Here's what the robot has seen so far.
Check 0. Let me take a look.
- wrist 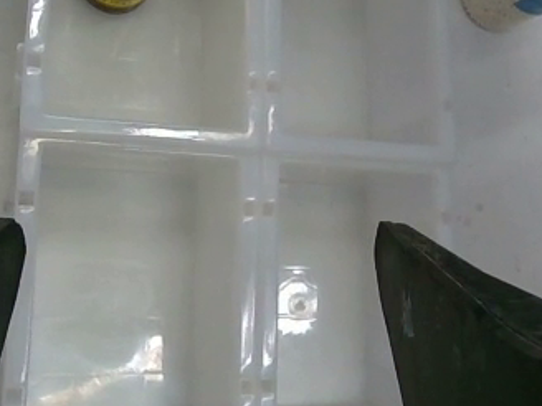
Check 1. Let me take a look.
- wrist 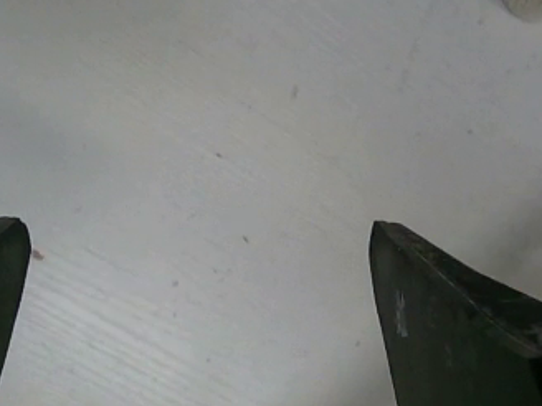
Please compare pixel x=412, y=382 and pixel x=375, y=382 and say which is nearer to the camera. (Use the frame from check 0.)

pixel x=412, y=382

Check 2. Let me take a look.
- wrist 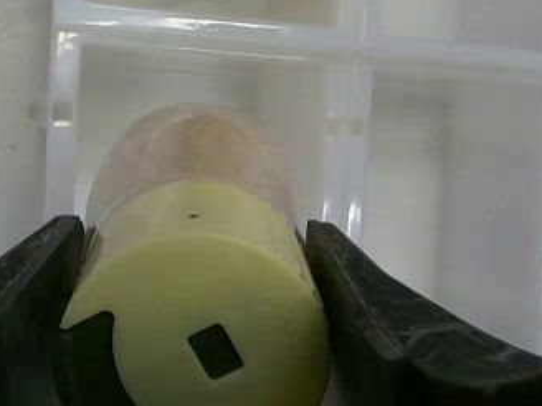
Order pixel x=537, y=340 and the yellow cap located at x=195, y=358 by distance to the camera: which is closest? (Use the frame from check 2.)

the yellow cap located at x=195, y=358

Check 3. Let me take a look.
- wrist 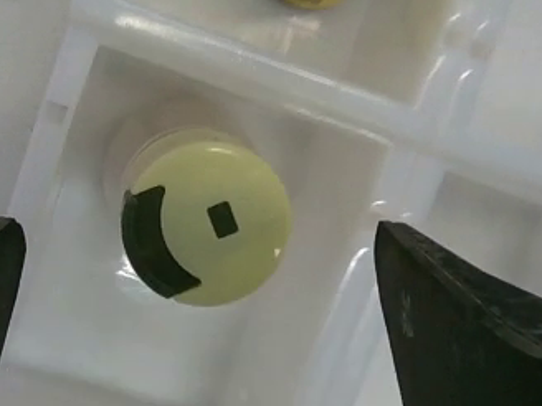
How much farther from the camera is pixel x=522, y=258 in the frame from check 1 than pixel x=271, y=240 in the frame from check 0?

73 mm

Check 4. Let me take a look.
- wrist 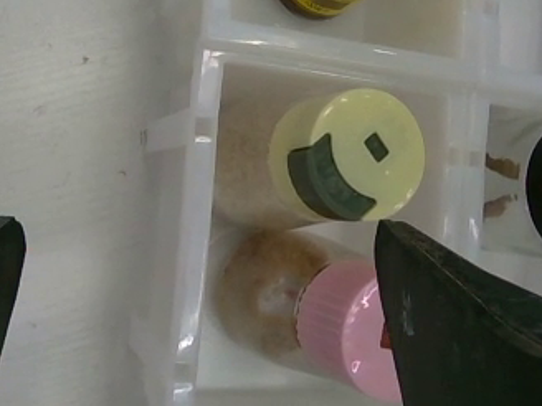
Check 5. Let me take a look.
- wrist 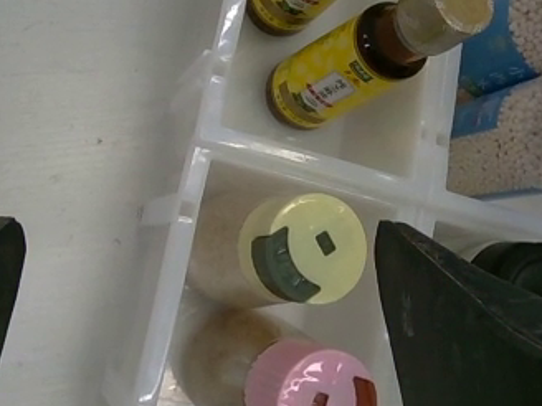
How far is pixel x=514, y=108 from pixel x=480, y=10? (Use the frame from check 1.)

62 mm

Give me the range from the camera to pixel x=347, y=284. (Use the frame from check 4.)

232 mm

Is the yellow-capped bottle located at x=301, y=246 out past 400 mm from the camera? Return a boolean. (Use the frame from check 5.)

false

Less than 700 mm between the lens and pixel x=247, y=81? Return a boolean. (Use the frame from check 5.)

true

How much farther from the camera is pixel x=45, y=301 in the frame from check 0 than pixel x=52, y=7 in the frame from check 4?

79 mm

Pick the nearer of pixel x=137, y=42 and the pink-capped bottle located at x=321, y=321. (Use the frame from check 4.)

the pink-capped bottle located at x=321, y=321

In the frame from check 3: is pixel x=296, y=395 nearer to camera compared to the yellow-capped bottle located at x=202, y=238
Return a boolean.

false

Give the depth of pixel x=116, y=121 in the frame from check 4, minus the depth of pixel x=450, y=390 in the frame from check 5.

193 mm

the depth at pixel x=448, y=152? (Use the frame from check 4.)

279 mm

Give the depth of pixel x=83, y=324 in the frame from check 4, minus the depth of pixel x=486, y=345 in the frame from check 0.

205 mm

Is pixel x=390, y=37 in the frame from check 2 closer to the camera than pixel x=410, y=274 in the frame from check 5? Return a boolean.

false

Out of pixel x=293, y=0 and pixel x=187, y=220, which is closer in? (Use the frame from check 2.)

pixel x=187, y=220

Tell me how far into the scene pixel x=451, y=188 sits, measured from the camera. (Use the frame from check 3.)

309 mm

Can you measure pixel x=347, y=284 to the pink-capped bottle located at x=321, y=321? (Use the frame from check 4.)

16 mm

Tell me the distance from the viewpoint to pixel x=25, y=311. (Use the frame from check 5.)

329 mm

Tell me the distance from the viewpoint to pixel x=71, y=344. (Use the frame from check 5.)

337 mm

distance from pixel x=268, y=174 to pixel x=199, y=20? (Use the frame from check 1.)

87 mm

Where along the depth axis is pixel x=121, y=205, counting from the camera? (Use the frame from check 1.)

318 mm

